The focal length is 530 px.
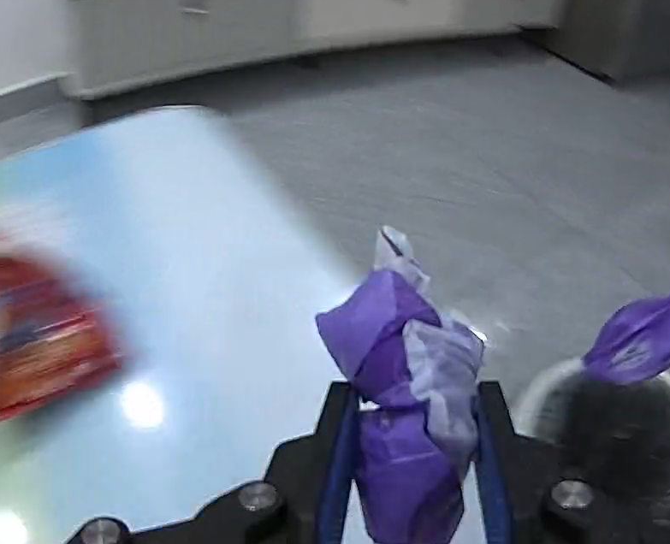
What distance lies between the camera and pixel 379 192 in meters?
1.13

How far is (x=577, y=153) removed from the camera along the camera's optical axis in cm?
135.2

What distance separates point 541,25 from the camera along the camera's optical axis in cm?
183.0

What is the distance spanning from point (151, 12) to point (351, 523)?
48.95 inches

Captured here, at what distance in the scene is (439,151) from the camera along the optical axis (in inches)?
50.30

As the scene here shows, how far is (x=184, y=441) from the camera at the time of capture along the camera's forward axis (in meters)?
0.21

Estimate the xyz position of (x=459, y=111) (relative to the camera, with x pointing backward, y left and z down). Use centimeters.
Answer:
(-145.6, -35.4, -47.0)

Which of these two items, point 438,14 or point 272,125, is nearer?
point 272,125

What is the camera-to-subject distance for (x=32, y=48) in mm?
1231

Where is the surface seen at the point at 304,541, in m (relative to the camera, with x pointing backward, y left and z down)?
(-0.076, 0.006, 0.043)

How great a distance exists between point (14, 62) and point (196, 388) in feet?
4.83

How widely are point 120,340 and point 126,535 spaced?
0.568ft

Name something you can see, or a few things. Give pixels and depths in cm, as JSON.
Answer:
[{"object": "worktop", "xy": [218, 333], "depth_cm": 25.6}, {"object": "purple wrapper", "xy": [405, 418], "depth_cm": 11.1}]

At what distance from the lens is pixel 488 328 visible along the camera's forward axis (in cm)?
86.4

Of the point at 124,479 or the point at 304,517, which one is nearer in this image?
the point at 304,517

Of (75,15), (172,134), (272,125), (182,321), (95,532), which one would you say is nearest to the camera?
(95,532)

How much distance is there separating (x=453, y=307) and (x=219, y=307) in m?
0.68

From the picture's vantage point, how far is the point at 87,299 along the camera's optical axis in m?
0.23
